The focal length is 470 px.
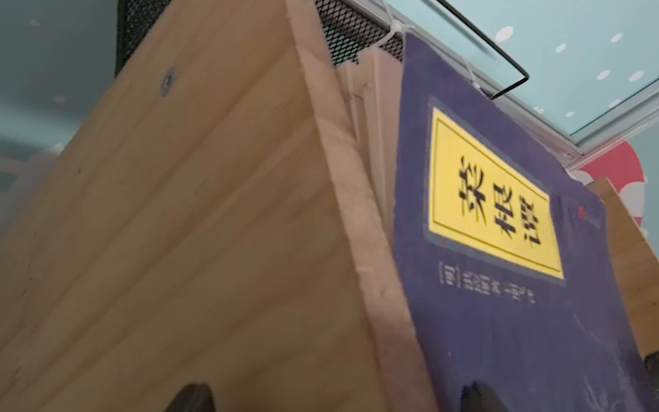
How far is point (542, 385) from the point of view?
139mm

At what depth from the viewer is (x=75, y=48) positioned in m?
0.347

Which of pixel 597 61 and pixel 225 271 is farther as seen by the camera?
pixel 597 61

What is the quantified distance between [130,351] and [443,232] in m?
0.093

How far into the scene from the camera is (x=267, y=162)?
112 millimetres

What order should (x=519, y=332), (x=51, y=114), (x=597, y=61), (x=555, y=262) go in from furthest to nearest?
1. (x=597, y=61)
2. (x=51, y=114)
3. (x=555, y=262)
4. (x=519, y=332)

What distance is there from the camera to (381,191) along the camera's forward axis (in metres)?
0.106

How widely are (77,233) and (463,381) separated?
0.155 metres

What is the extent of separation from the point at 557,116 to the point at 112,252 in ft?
2.147

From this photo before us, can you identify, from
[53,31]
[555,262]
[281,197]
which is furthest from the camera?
[53,31]

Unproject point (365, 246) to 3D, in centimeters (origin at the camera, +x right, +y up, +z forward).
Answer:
(0.7, -0.7, 9.3)

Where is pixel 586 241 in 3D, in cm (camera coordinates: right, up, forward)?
(11.2, -1.3, 20.9)

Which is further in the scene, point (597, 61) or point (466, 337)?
point (597, 61)

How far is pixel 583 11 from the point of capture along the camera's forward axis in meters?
0.485

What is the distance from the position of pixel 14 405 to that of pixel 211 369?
0.446 ft

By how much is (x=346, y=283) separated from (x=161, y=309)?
67 mm

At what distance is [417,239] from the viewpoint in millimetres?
109

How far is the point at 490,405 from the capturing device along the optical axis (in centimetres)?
8.4

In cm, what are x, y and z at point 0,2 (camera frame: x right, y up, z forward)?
(-21.8, 12.6, 30.1)

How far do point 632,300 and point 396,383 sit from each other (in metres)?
0.389

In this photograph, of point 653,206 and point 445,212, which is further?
point 653,206

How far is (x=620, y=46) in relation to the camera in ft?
1.829

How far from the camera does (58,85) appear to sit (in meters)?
0.371
